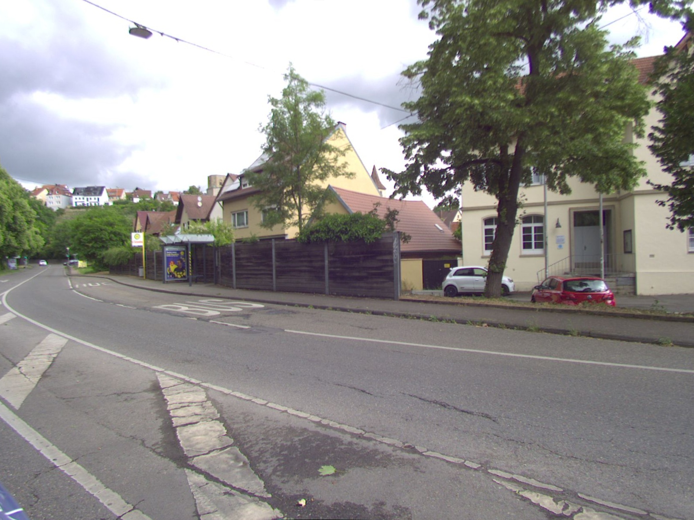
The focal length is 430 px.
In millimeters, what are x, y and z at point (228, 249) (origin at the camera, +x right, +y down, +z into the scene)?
(-5618, -482, 20238)

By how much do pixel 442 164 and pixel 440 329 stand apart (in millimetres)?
10158

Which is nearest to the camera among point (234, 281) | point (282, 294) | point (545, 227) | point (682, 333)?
point (682, 333)

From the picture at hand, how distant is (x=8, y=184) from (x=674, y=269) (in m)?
72.3

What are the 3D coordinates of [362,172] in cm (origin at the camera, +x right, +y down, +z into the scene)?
(137, -783, 3994)

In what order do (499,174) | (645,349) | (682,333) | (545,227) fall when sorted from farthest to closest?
(545,227) > (499,174) > (682,333) > (645,349)

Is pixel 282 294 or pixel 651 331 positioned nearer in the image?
pixel 651 331

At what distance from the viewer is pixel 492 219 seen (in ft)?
92.7

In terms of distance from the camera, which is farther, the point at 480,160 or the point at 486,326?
the point at 480,160

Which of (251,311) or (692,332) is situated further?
(251,311)

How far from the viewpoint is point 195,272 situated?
82.9 feet

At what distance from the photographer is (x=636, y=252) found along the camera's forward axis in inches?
809

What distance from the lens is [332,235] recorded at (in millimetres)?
14835

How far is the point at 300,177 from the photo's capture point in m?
17.1

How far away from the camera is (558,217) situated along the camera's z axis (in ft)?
77.8

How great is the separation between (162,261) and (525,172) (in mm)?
23139

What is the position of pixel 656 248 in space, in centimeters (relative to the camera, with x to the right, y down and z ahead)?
(1383, -50, 2021)

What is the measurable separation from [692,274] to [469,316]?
50.9ft

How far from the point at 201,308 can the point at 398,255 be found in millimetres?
6622

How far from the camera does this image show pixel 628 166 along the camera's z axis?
1297cm

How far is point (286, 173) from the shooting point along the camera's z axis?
55.6 feet

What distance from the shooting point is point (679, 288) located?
19.9 metres

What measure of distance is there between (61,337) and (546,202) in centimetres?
2057
